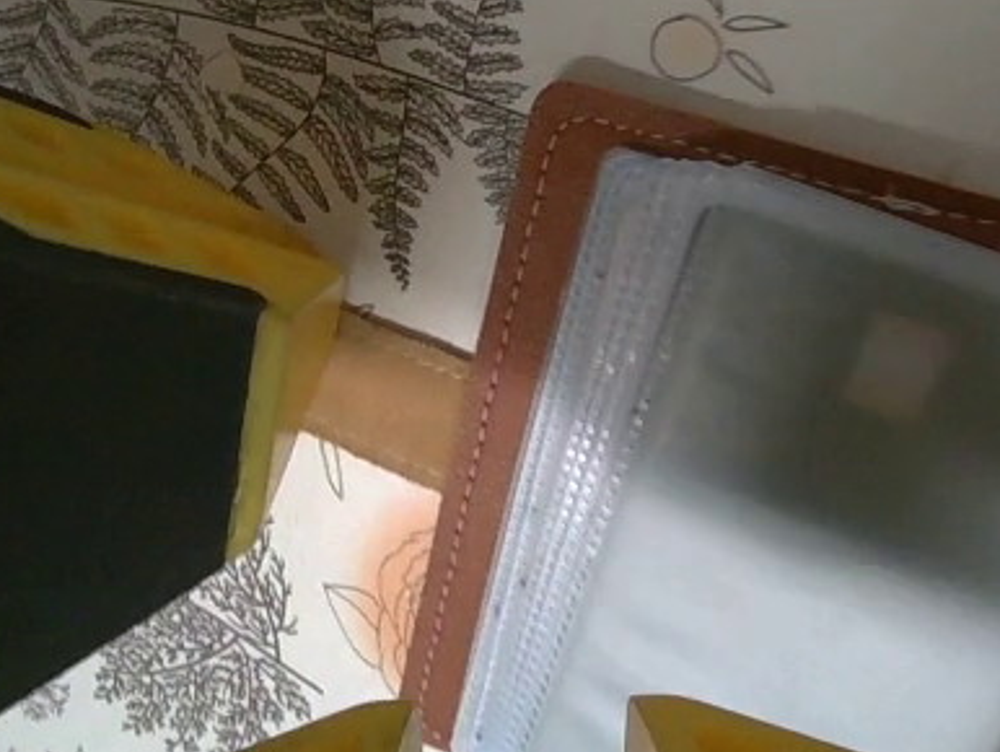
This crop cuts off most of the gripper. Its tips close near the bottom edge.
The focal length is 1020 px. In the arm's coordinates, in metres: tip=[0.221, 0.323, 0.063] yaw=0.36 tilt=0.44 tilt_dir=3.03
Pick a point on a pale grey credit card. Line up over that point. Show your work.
Pale grey credit card: at (920, 488)
Where the gripper would land: (642, 564)
Gap right in the image ≈ 0.032 m
Gap up in the image ≈ 0.015 m
Image right, in the arm's axes = (cos(yaw), sin(yaw)) = (cos(0.36), sin(0.36)) = (0.936, 0.352)
Image up, in the arm's axes = (-sin(yaw), cos(yaw)) = (-0.352, 0.936)
Move = gap right × image right + gap up × image up = 0.032 × (0.936, 0.352) + 0.015 × (-0.352, 0.936) = (0.025, 0.025) m
New position = tip + move = (0.221, 0.323) + (0.025, 0.025) = (0.246, 0.348) m
Distance to move = √(0.025² + 0.025²) = 0.035 m
Lined up before moving (within 0.02 m)? 0.035 ≥ 0.02, so no
